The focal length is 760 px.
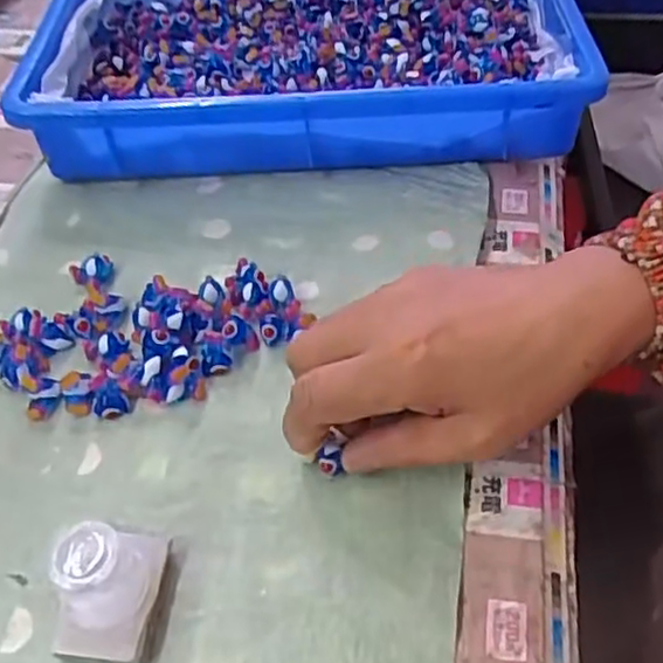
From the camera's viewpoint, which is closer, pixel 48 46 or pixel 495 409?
pixel 495 409

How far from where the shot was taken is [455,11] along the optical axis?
0.552 metres

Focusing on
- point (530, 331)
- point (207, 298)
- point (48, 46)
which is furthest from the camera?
point (48, 46)

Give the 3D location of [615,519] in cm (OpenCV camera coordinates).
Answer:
(16.5, 10.9, 43.5)

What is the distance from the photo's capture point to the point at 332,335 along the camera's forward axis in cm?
32.7

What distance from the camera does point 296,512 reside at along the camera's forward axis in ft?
1.124

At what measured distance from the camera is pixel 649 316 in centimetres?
30.5

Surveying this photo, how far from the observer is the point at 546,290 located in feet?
1.040

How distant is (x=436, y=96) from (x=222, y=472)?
241 millimetres

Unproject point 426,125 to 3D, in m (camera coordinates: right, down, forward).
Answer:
(0.057, -0.124, 0.451)

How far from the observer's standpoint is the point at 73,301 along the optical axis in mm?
432

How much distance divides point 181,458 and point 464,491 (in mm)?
134

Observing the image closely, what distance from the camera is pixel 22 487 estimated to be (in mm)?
359

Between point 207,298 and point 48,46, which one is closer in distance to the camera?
point 207,298

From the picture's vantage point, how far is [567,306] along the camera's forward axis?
30.8 cm

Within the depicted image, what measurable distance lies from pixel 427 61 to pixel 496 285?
0.829ft

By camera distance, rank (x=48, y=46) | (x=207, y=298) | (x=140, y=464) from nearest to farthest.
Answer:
(x=140, y=464)
(x=207, y=298)
(x=48, y=46)

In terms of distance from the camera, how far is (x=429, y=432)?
1.041 feet

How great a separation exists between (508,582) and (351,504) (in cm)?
7.5

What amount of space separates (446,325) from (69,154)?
292 mm

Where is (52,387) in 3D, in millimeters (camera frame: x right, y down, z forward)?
(-138, 28, 384)

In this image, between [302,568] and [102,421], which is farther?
[102,421]

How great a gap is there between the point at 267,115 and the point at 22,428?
21.4 centimetres
